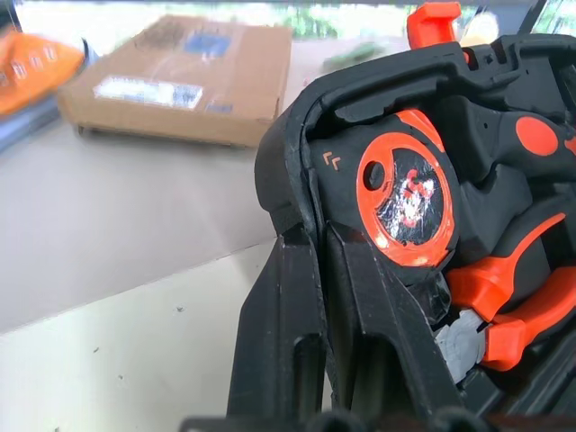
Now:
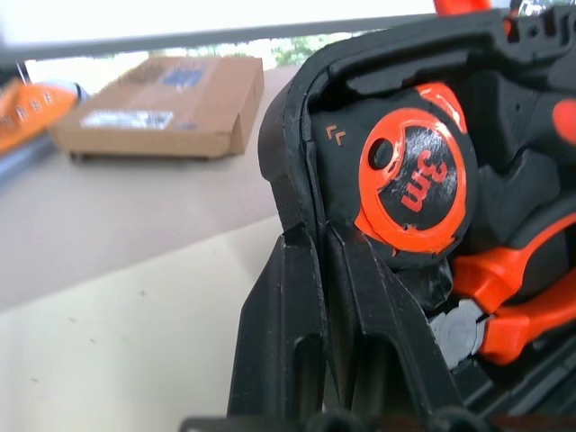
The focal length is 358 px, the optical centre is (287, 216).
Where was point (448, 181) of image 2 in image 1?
moved
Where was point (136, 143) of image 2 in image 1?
[159, 123]
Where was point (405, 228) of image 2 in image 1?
moved
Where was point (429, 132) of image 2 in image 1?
moved
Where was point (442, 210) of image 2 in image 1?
moved
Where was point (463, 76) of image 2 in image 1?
moved
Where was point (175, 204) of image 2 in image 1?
[203, 199]
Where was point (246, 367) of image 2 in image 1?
on the gripper
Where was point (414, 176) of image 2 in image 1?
moved
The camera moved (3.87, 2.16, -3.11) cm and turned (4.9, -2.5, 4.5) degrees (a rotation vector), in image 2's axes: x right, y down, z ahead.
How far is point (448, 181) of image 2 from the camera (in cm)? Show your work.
Match in image 1: it moved, so can't triangulate
Depth by eye ≈ 12.2 cm
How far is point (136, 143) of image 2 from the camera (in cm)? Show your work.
Match in image 1: (159, 123)
Lens distortion: small
Without the rotation = (159, 123) rotated by (-4.9, 2.5, -4.5) degrees = (173, 165)
Parallax in x = 173 − 136 = 37 px
Pixels from centre = 173 − 287 = -114 px
Depth = (focal length × move right − pixels from centre × move ahead) ÷ parallax = (358 × 3.87 − (-114) × (-3.11)) ÷ 37 = (1385.46 − 354.54) ÷ 37 = 1030.92 ÷ 37 = 27.9 cm
